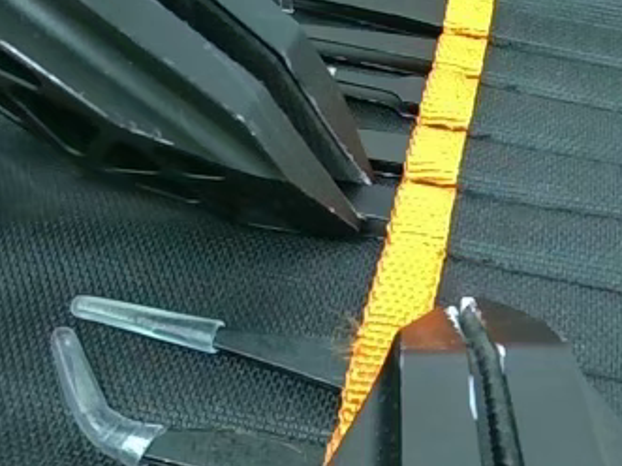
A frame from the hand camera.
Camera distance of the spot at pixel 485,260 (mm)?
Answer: 119 mm
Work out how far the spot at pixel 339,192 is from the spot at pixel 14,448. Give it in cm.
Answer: 6.0 cm
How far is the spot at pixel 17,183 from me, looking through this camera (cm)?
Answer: 13.8 cm
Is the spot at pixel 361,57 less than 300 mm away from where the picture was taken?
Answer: yes
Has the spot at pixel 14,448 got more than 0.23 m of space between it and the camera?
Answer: no
